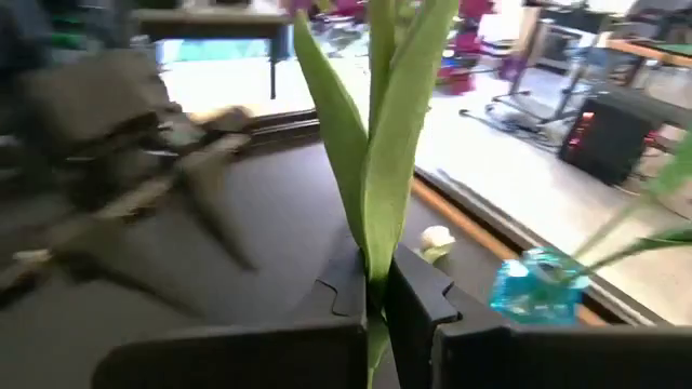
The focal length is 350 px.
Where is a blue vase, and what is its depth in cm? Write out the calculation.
Position in the image: (534, 298)
Endpoints: (498, 274), (579, 299)
Size in the image = √((579 − 498)² + (299 − 274)²) = 85 px
Actual size ≈ 6.6 cm
Depth = focal length × actual size ÷ size in the image = 350 × 6.6 ÷ 85 = 27.2 cm
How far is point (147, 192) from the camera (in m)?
0.20
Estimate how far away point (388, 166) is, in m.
0.09
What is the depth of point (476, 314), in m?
0.06
